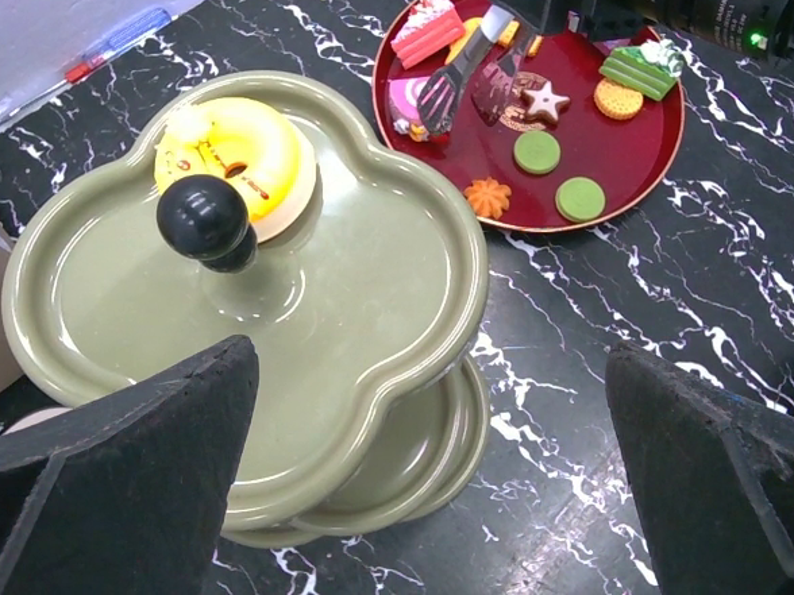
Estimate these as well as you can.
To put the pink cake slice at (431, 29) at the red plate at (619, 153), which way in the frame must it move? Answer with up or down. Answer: down
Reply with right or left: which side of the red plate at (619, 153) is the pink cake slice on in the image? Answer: left
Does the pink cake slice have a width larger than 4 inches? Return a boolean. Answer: false
